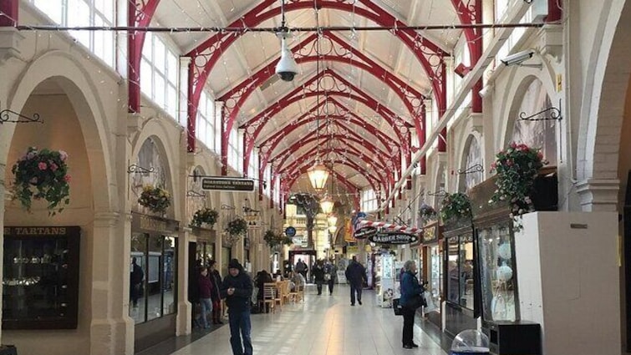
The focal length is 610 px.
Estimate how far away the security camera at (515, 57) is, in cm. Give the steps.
Edge pixels: (501, 63), (534, 52)
True size ≈ 38.1 cm
Apparent size = √((534 − 501)² + (63 − 52)²) = 35 px
Depth = focal length × true size ÷ apparent size = 610 × 38.1 ÷ 35 = 664.0 cm
